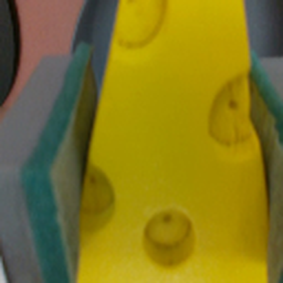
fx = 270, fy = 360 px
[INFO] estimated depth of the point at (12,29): 17.2 cm
